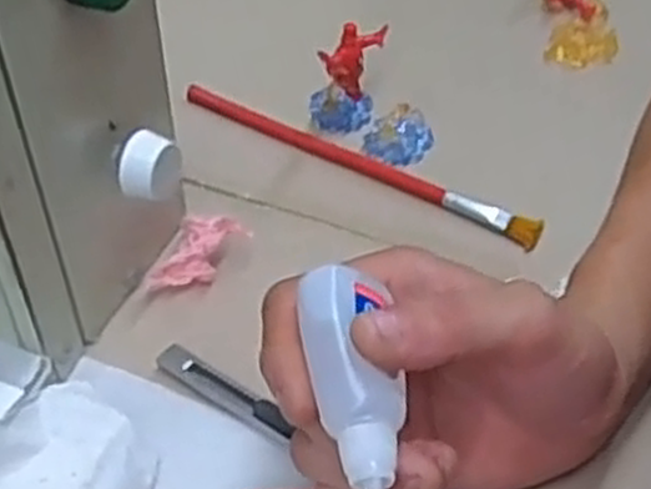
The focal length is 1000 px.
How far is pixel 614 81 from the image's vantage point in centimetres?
55.0

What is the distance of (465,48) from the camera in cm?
58.3

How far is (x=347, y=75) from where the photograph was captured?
1.641 feet

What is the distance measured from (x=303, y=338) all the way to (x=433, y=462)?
0.179 feet

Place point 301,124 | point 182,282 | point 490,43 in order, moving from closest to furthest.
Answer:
point 182,282 < point 301,124 < point 490,43

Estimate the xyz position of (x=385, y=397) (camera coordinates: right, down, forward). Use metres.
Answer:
(0.017, 0.044, 0.282)

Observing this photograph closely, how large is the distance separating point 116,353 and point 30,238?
7.3 centimetres

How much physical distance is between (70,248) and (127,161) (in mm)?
39

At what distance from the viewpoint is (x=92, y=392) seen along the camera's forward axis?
386 mm

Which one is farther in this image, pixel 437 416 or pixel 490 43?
pixel 490 43

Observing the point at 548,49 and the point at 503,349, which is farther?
the point at 548,49

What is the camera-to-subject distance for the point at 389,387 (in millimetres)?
284

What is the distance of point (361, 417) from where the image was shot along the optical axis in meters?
0.277

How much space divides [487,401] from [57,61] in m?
0.184

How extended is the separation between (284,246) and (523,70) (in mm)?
200

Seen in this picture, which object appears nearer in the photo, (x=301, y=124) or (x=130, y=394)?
(x=130, y=394)

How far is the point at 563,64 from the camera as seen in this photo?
0.558 metres

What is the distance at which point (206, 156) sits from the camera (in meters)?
0.493

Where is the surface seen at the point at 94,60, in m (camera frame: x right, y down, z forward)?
(-0.081, -0.064, 0.363)

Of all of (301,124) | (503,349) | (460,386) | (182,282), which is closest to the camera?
(503,349)

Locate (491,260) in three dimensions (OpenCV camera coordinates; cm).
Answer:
(7.6, 0.7, 45.0)

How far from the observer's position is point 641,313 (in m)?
0.355

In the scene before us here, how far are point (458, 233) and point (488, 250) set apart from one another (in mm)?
16
